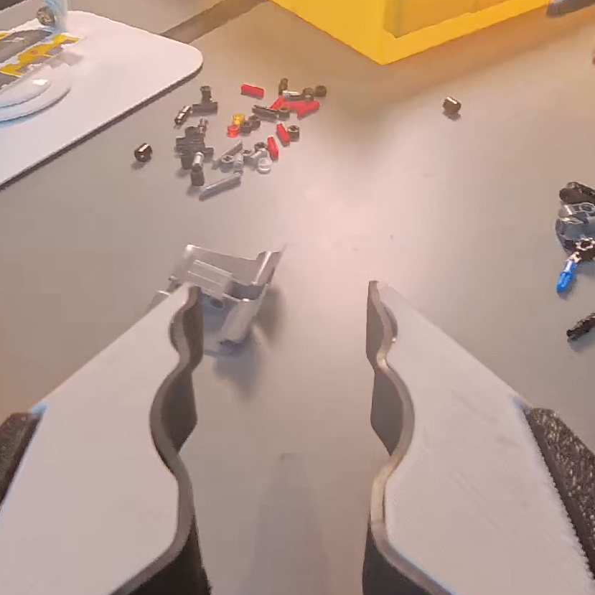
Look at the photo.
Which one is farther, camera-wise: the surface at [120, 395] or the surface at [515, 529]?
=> The surface at [120, 395].
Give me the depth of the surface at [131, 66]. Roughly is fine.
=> 41 cm.
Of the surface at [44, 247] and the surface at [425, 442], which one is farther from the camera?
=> The surface at [44, 247].
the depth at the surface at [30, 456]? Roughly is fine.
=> 8 cm.
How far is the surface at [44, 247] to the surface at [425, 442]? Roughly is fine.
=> 25 cm.
